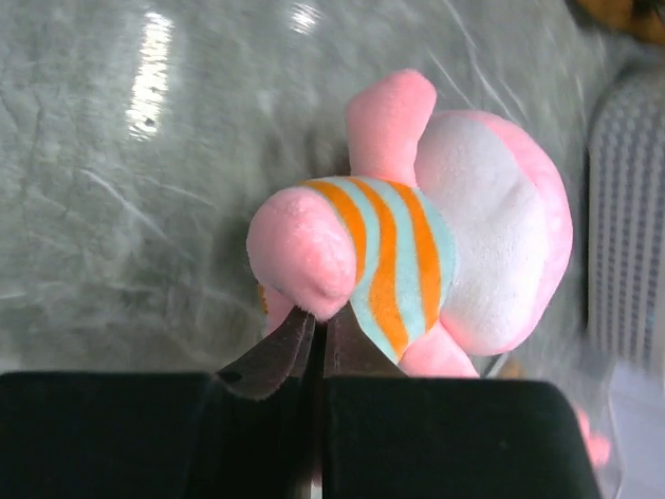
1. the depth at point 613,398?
Estimated at 59.4 cm.
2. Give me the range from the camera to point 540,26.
It's about 29.2 cm away.
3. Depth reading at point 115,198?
Roughly 15.4 cm.
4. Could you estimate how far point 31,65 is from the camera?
It's roughly 13.2 cm from the lens.
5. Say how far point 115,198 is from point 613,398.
Estimated: 69.9 cm.
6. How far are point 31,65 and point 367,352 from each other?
Around 13.8 cm.
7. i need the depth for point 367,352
Estimated at 8.8 cm.
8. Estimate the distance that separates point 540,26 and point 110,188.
I get 30.2 cm.
